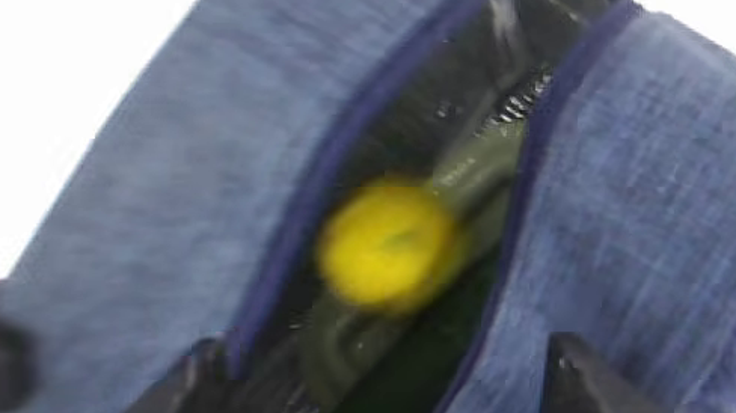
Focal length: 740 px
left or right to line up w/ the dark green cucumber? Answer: Right.
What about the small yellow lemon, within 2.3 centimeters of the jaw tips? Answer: No.
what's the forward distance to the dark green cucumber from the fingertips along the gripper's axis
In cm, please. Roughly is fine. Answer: 5 centimeters.
